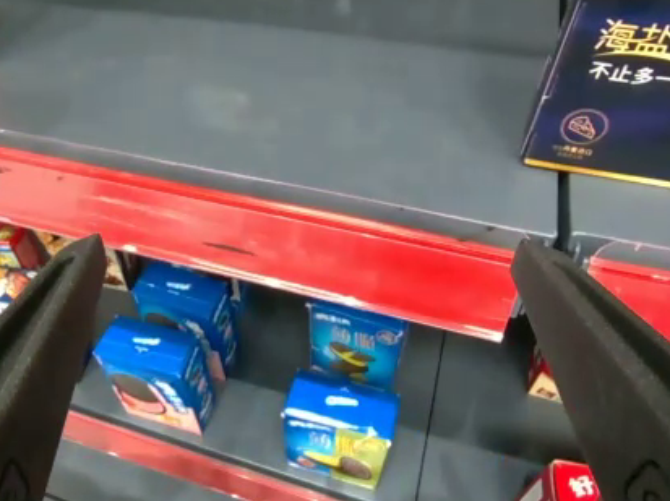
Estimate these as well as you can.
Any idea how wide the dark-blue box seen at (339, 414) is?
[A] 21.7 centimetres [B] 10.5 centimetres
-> [B]
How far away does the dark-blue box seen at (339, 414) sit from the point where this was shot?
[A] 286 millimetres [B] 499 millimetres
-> [B]
